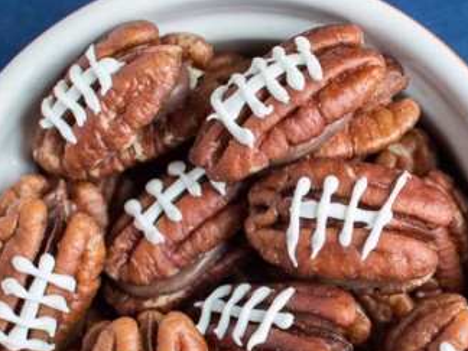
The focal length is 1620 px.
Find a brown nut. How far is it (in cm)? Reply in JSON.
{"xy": [348, 224], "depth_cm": 25.0}
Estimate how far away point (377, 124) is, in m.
0.262
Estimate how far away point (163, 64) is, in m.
0.250
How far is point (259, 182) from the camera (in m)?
0.257
